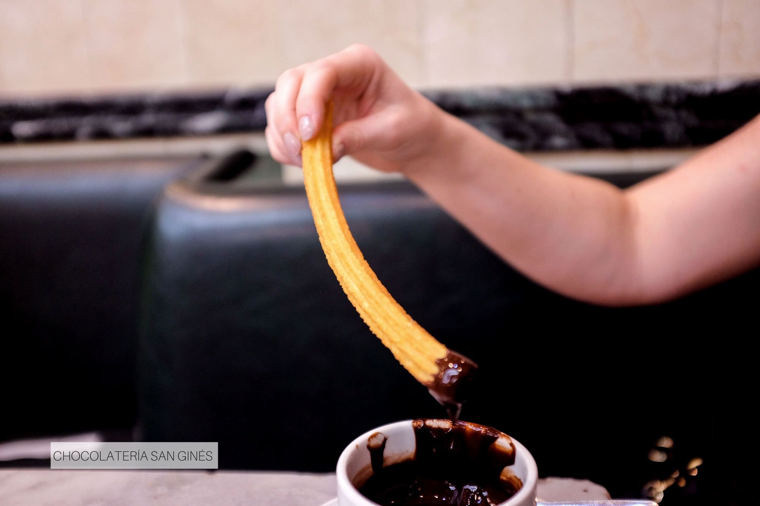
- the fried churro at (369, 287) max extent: 6.5 in
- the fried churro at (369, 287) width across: 0.7 in
